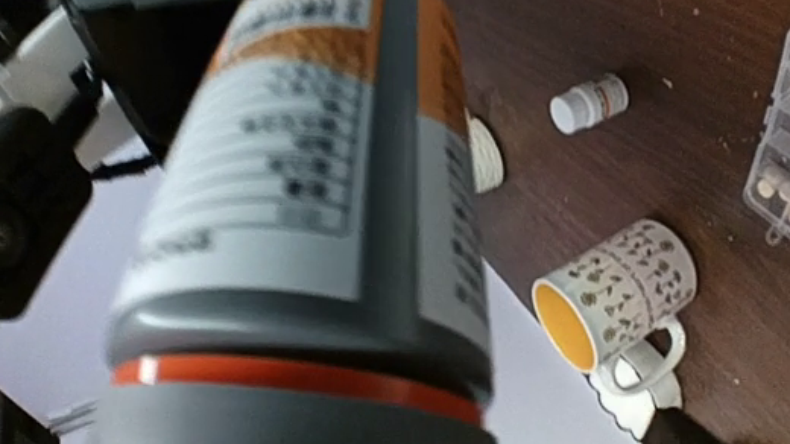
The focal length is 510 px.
**Question:** Where should a robot be, right or left of the cream mug, to push it away from the side edge of the picture it's nearest?
**Answer:** right

**Question:** If you had to point to where the cream mug is, would you point left or right of centre?
**Answer:** right

